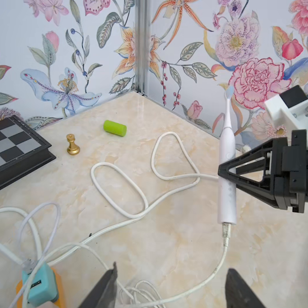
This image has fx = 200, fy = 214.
| Euclidean distance to the electric toothbrush at column 227, row 196 from fingertips | 17.8 cm |
